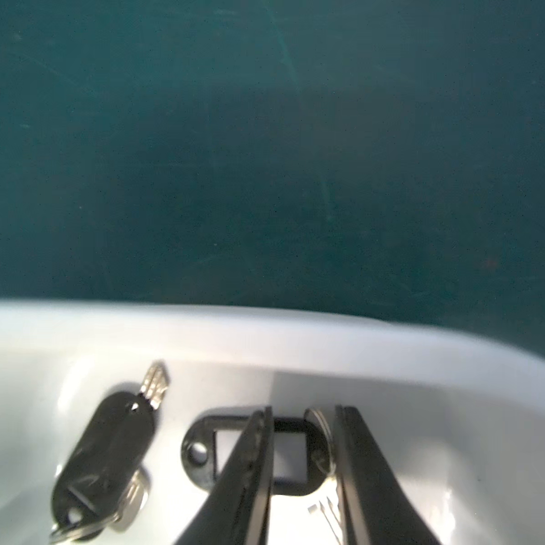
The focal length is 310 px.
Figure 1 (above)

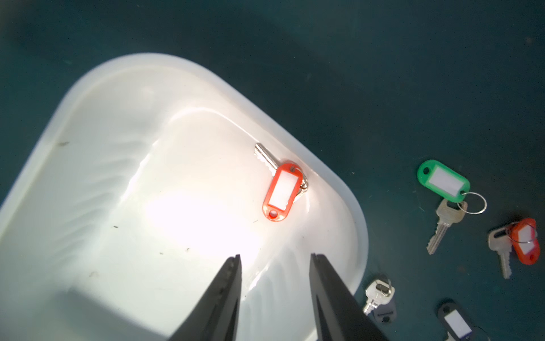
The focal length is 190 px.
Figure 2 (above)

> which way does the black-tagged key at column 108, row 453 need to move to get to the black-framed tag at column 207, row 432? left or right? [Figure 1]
right
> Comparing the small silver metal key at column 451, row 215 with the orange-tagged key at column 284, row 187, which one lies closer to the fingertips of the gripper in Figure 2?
the orange-tagged key
